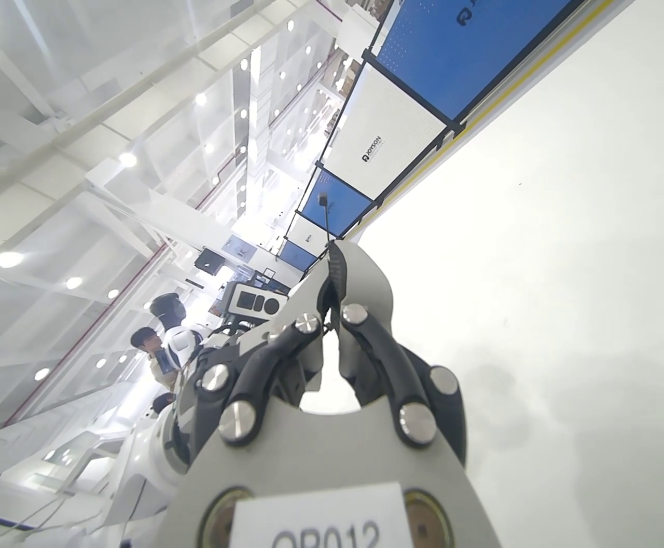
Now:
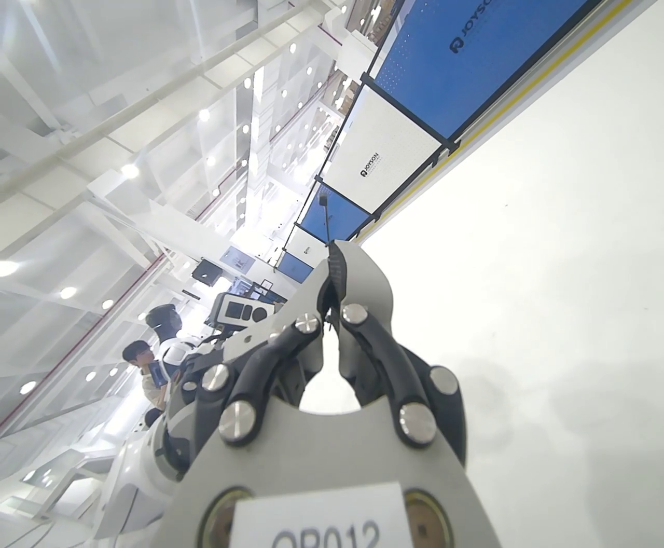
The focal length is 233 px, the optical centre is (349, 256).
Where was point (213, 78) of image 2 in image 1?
[208, 59]
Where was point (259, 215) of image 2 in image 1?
[259, 203]
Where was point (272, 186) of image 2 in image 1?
[272, 173]
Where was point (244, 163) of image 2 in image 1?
[243, 149]
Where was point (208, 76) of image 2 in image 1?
[203, 57]
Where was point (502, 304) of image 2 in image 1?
[509, 292]
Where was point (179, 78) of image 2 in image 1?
[173, 60]
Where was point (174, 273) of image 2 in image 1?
[177, 262]
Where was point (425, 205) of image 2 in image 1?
[428, 189]
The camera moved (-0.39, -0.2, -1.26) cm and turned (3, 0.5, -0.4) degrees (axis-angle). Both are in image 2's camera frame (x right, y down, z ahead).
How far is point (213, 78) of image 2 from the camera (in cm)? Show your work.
Same point in image 1: (208, 59)
Lens distortion: small
Without the rotation = (208, 59) rotated by (-3, -0.5, 0.4) degrees = (212, 77)
Shift in x = 212 - 213 = -1 px, too small to triangulate
Depth by eye: about 330.9 cm
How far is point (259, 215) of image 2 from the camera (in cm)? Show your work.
Same point in image 1: (259, 203)
Lens distortion: small
Without the rotation = (259, 203) rotated by (-3, -0.5, 0.4) degrees = (258, 215)
Shift in x = 258 - 259 = -1 px, too small to triangulate
Depth by eye: about 556.9 cm
